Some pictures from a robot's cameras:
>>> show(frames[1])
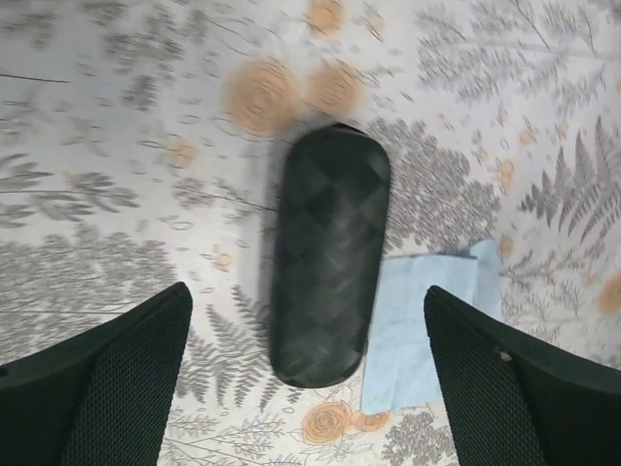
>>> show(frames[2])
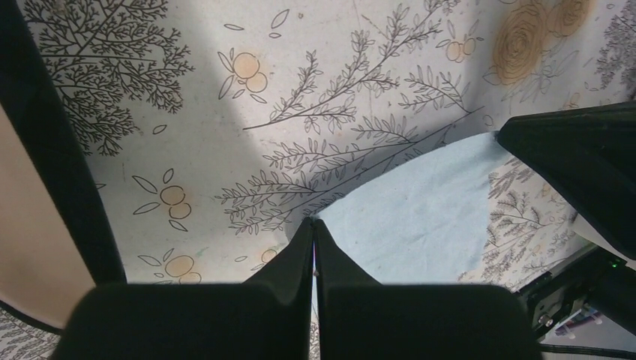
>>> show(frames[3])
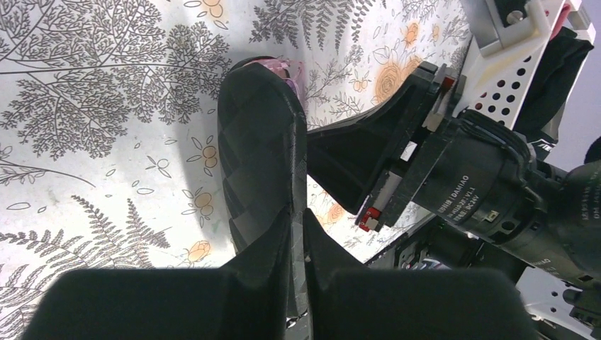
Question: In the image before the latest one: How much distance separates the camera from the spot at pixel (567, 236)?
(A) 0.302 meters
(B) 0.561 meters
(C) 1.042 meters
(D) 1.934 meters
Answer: A

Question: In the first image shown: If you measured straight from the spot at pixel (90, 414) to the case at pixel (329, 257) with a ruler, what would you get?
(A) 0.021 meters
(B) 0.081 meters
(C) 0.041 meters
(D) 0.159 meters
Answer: D

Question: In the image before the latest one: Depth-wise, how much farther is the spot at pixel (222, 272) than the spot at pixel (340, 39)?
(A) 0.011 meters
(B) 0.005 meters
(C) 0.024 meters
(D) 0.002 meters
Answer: C

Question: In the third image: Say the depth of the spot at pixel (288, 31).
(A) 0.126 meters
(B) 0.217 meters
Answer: B

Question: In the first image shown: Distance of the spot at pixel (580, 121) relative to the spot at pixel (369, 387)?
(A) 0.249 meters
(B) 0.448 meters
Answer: A

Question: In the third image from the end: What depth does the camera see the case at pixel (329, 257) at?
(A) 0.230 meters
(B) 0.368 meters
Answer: A

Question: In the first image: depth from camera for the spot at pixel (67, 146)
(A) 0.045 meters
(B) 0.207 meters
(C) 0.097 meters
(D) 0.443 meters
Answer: B

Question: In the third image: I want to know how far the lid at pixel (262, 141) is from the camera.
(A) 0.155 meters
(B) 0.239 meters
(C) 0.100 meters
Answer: A

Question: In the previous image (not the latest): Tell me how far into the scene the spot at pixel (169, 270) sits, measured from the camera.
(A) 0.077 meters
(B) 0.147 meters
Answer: B

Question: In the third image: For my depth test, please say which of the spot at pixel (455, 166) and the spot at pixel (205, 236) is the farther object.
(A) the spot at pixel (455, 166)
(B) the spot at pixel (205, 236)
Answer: B

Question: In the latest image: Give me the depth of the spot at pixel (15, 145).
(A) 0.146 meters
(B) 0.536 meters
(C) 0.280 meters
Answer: A

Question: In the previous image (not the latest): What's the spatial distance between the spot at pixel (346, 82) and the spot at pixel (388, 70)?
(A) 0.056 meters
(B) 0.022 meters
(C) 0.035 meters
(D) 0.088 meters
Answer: B

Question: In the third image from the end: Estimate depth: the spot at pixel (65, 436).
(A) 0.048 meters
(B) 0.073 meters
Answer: B

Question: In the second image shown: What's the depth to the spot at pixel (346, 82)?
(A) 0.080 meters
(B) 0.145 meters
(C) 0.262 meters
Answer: B

